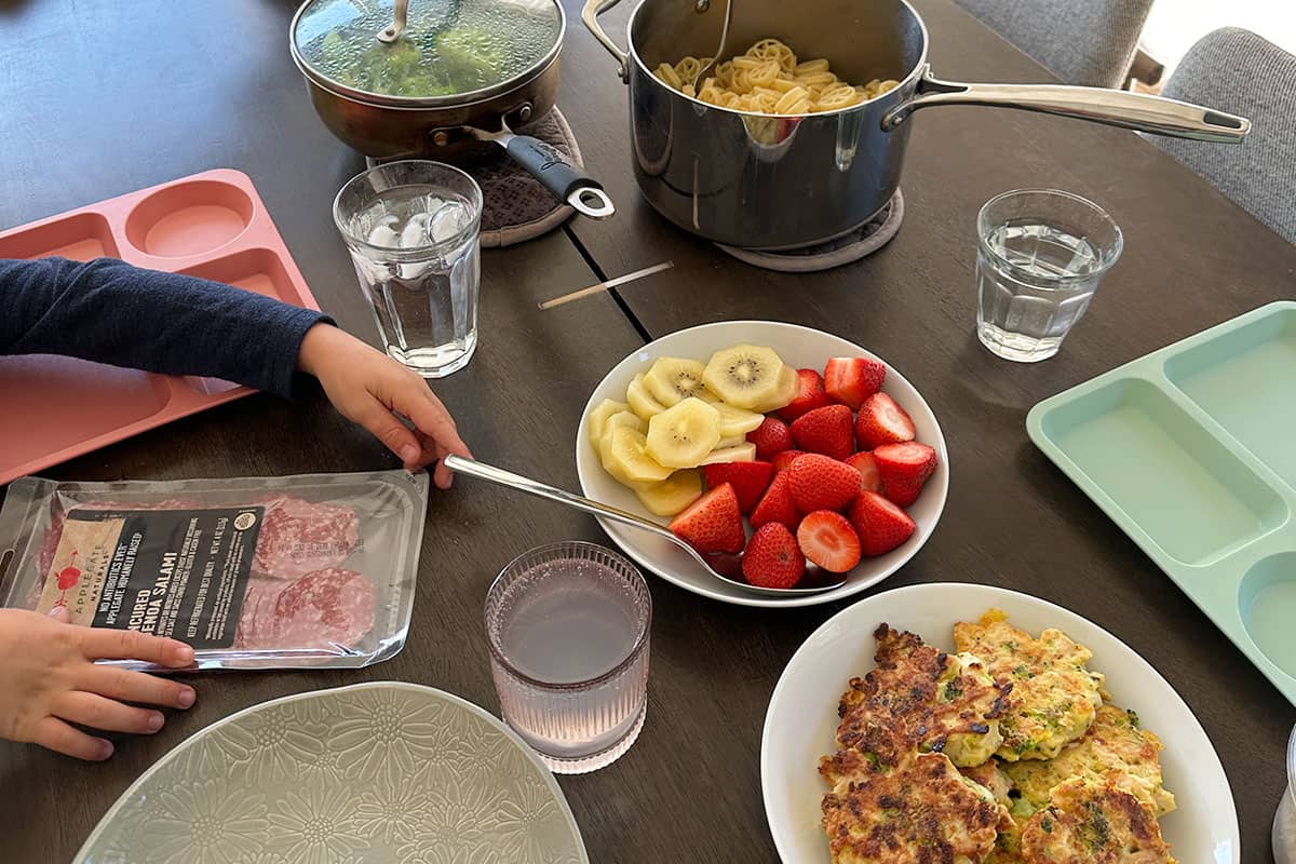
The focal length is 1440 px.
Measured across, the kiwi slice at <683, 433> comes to 0.045 m.
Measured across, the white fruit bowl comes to 0.212 m.
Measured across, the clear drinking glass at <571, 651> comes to 0.079 m.
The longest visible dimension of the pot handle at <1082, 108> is 0.206 m.
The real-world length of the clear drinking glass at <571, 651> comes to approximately 0.115 m.
